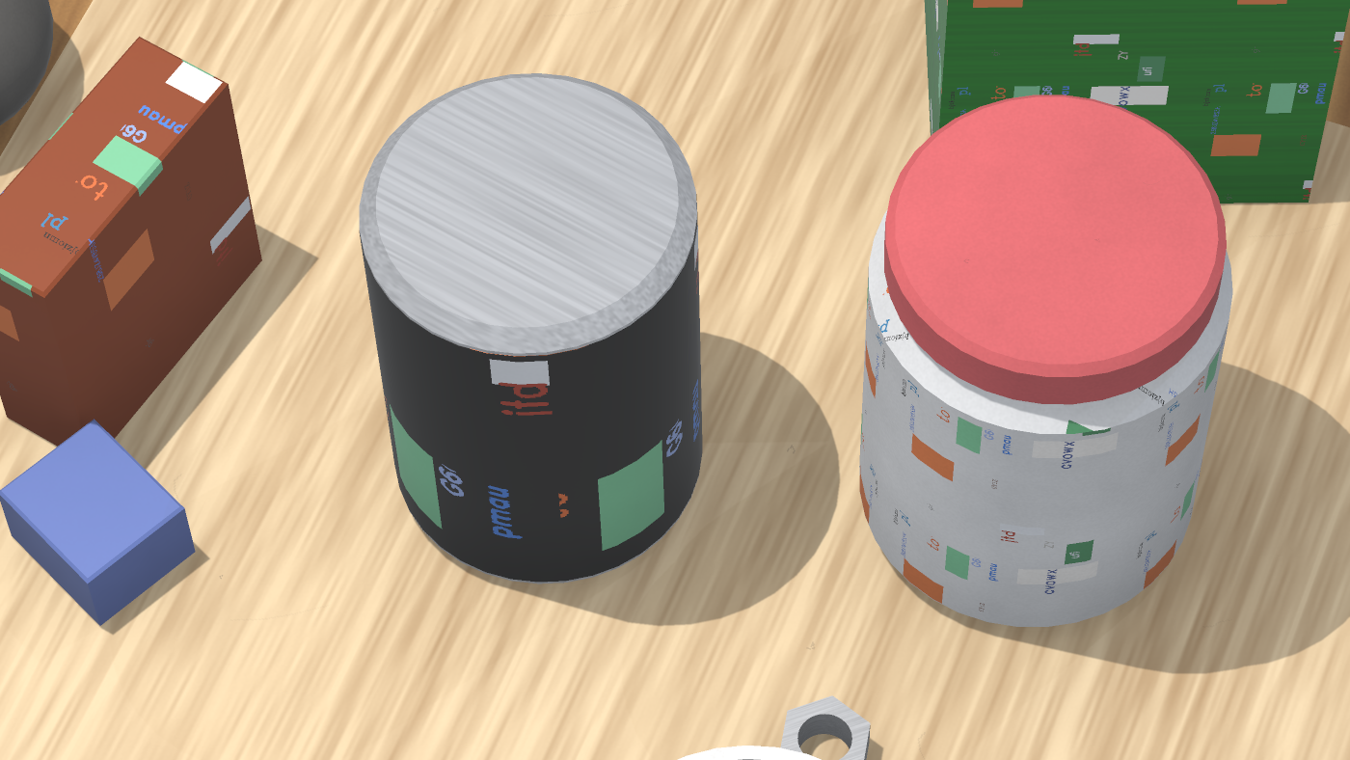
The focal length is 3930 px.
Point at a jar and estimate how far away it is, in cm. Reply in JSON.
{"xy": [1041, 359], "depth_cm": 82.7}
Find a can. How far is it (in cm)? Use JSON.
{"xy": [537, 324], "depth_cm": 83.7}
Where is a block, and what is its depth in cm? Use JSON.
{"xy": [96, 522], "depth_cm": 91.5}
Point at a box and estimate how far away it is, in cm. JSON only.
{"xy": [121, 244], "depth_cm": 90.5}
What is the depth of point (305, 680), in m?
0.92
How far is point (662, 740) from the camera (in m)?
0.91
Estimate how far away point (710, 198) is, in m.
0.99
